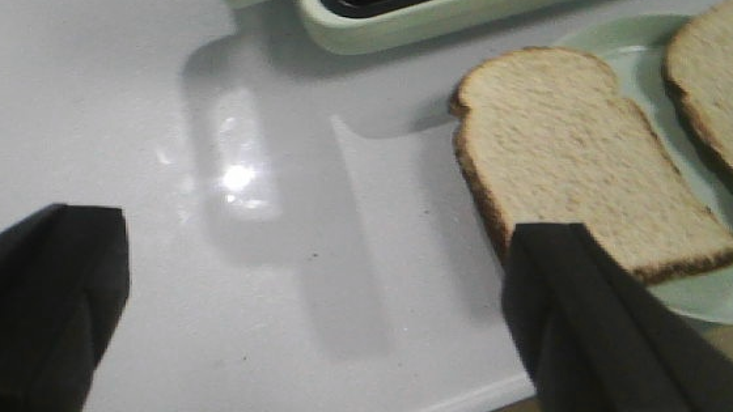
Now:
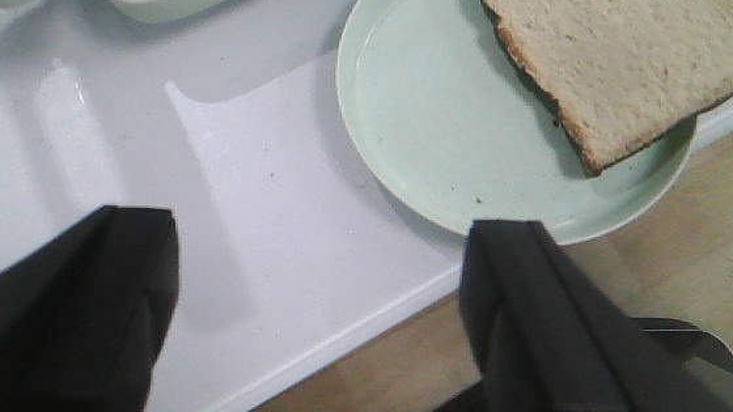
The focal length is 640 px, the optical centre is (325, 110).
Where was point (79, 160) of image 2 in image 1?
[244, 169]
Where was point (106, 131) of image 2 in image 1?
[273, 148]
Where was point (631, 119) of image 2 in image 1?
out of view
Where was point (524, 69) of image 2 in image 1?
[709, 145]
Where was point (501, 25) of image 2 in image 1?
[687, 100]
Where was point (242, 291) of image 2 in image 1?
[386, 322]
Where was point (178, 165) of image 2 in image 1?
[336, 189]
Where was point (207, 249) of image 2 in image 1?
[355, 273]
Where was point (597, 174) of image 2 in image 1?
out of view
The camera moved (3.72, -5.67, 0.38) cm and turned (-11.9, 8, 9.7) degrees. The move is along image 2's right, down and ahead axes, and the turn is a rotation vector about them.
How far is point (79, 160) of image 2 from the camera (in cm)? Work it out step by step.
In image 1: (244, 169)
Lens distortion: small
Without the rotation = (244, 169) rotated by (11.9, -8, -9.7) degrees = (151, 57)
Shift in y = 57 − 160 = -103 px
Pixels from centre = 57 − 110 = -53 px
Depth = (focal length × move down − pixels from centre × move ahead) ÷ shift = (640 × (-5.67) − (-53) × 0.38) ÷ (-103) = (-3628.8 − (-20.14)) ÷ (-103) = -3608.66 ÷ (-103) = 35.0 cm
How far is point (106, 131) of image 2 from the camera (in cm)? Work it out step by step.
In image 1: (273, 148)
Lens distortion: small
Without the rotation = (273, 148) rotated by (11.9, -8, -9.7) degrees = (177, 30)
Shift in y = 30 − 131 = -101 px
Pixels from centre = 30 − 110 = -80 px
Depth = (focal length × move down − pixels from centre × move ahead) ÷ shift = (640 × (-5.67) − (-80) × 0.38) ÷ (-101) = (-3628.8 − (-30.4)) ÷ (-101) = -3598.4 ÷ (-101) = 35.6 cm
